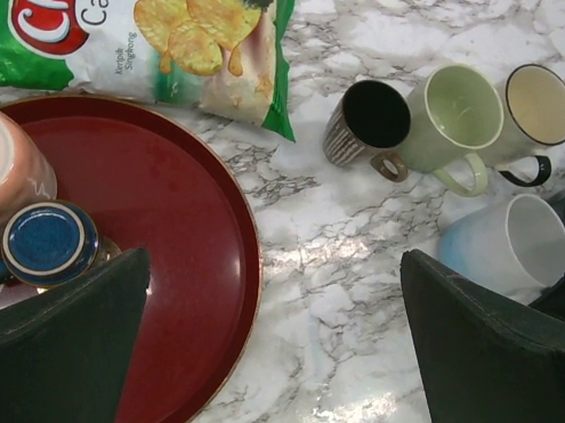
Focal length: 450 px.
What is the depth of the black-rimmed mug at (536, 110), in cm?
45.8
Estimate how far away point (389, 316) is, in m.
0.445
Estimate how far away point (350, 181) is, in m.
0.468
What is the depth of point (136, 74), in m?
0.362
